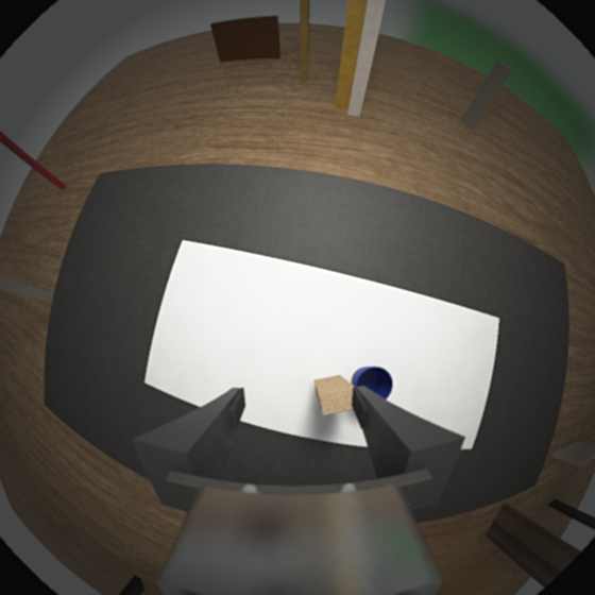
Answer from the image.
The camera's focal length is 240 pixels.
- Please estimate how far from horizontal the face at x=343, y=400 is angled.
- 0°
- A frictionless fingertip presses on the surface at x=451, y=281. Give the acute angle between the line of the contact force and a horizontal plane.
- 90°
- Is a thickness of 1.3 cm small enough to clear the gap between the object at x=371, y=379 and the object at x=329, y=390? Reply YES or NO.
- NO
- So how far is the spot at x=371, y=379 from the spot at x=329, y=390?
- 11.4 cm
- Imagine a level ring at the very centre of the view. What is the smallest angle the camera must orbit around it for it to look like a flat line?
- 80°
